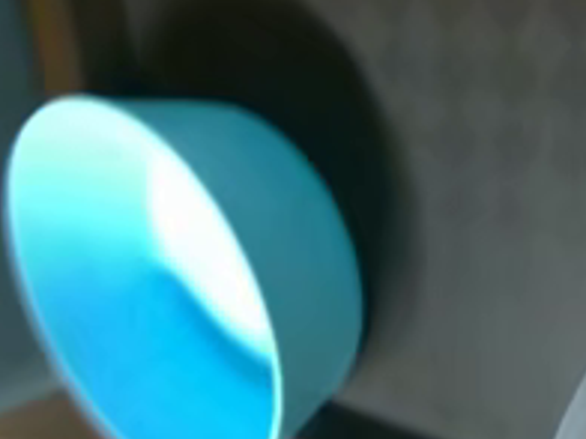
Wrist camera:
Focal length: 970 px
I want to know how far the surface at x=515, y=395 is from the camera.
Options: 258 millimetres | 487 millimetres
258 millimetres
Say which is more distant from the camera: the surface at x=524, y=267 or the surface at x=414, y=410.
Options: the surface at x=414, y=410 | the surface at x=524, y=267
the surface at x=414, y=410
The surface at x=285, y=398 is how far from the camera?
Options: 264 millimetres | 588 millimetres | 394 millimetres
264 millimetres
